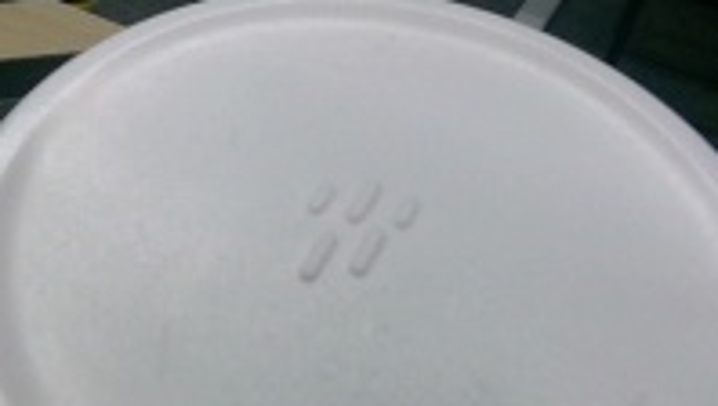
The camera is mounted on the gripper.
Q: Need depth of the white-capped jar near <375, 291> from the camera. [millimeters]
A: The depth of the white-capped jar near <375, 291> is 72 millimeters.
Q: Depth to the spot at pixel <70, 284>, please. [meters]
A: Relative to the camera, the spot at pixel <70, 284> sits at a depth of 0.068 meters.
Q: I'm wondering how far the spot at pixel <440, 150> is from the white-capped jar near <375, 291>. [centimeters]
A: The distance separating the white-capped jar near <375, 291> and the spot at pixel <440, 150> is roughly 1.8 centimeters.
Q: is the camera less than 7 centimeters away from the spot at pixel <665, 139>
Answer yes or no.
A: no
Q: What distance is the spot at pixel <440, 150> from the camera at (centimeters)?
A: Seen from the camera, the spot at pixel <440, 150> lies at a depth of 8.3 centimeters.
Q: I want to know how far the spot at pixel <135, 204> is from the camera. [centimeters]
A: The spot at pixel <135, 204> sits 7.4 centimeters from the camera.
